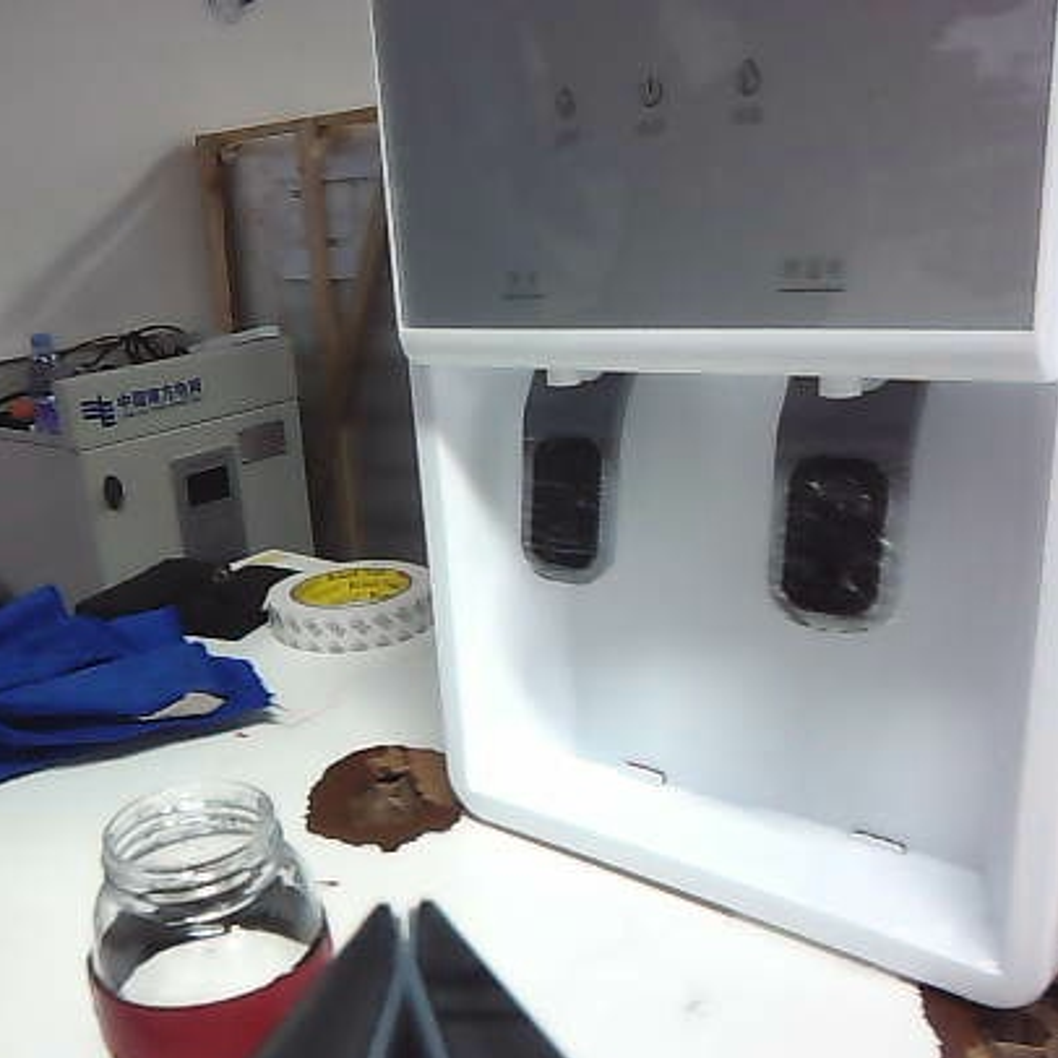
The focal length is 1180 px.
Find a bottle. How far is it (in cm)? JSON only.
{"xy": [214, 939], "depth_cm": 28.2}
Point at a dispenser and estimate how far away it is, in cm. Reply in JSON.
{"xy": [788, 493], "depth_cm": 36.4}
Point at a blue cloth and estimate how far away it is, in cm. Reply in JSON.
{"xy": [16, 691], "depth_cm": 62.3}
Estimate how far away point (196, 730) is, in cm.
63.6
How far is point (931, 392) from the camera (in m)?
0.350
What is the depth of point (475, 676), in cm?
49.5
